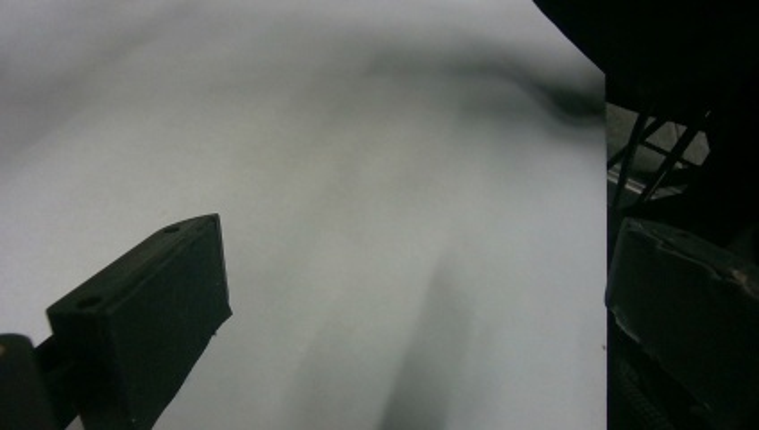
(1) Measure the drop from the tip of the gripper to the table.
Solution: 2.0 inches
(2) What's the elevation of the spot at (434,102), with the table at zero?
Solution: 0.0 inches
